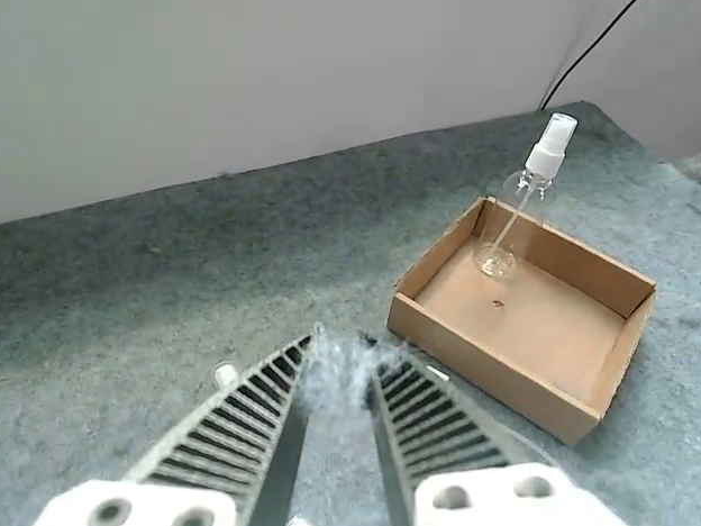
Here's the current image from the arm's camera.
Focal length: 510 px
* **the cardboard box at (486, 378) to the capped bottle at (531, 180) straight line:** 15 centimeters
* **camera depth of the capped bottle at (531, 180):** 37 centimeters
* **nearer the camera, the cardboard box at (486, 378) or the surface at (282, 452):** the surface at (282, 452)
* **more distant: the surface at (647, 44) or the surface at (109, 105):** the surface at (647, 44)
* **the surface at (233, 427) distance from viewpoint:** 10 centimeters
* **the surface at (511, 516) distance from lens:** 7 centimeters
